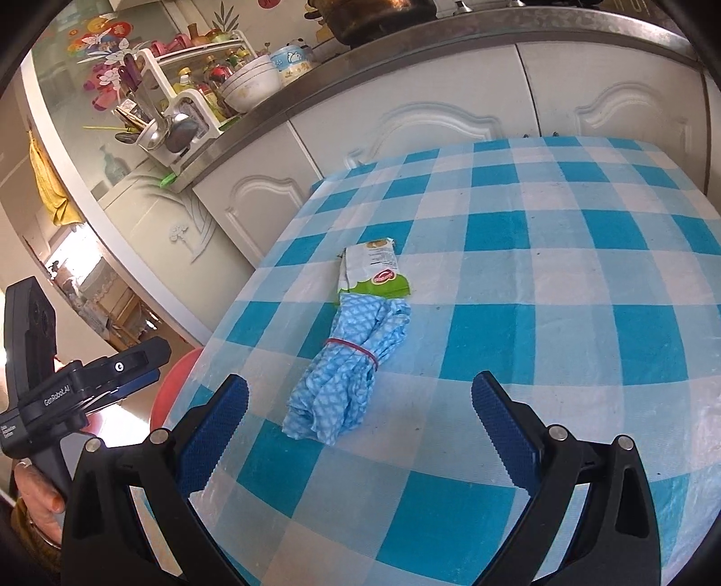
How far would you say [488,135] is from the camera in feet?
1.156

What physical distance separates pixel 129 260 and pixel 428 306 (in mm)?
741

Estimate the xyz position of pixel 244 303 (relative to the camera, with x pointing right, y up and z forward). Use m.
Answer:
(-0.140, -0.006, 0.309)

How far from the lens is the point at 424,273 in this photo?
218 millimetres

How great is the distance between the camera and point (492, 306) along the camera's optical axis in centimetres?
17.0

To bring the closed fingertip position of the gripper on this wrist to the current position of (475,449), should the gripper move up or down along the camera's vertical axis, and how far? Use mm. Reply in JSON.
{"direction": "down", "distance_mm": 40}

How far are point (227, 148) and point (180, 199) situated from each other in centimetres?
32.7

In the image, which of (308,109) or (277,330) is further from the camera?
(308,109)

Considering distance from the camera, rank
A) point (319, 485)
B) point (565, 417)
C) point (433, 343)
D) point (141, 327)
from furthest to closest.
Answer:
point (141, 327) > point (433, 343) > point (319, 485) > point (565, 417)

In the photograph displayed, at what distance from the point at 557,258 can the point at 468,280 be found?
0.074 m

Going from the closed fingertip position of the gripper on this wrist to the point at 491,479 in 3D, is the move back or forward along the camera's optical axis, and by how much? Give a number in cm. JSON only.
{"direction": "back", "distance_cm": 2.7}

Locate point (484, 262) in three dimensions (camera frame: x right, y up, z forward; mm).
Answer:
(94, 28, 198)

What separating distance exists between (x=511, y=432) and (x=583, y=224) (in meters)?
0.204

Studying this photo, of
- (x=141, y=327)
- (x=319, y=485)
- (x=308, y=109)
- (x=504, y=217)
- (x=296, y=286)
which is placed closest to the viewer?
(x=319, y=485)

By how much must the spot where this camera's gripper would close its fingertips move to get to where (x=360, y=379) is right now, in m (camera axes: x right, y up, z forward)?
(-0.002, -0.005, 0.009)

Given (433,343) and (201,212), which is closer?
(433,343)

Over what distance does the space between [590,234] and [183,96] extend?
0.742 m

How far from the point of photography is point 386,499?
117 mm

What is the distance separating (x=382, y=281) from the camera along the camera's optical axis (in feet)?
0.685

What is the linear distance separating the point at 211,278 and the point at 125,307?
6.596ft

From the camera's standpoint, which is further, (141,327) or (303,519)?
(141,327)

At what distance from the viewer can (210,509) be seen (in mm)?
140

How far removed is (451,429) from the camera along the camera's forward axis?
0.429ft

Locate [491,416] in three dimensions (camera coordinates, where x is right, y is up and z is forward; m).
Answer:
(0.048, -0.044, 0.089)

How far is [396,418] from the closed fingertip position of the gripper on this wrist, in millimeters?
42

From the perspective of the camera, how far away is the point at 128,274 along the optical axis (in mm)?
540

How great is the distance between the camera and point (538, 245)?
18.5 cm
